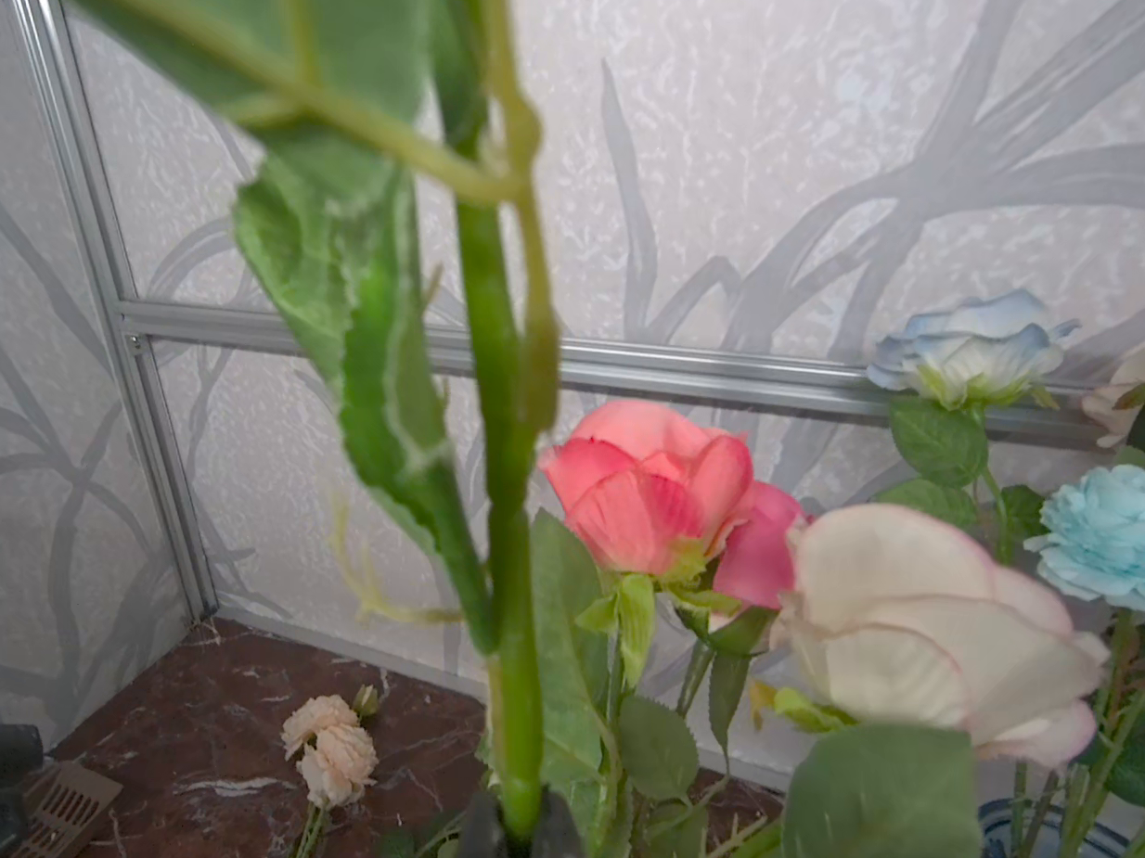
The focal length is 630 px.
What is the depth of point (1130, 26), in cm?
36.1
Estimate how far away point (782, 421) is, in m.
0.522
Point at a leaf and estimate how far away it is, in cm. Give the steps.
Location: (881, 836)
Edge pixels: (784, 819), (976, 819)
Apparent span = 976 - 784 = 192 px
True span ~ 4.4 cm
Distance from the camera = focal length * true span / apparent span = 630 * 4.4 / 192 = 14.4 cm
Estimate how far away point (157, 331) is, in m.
0.706
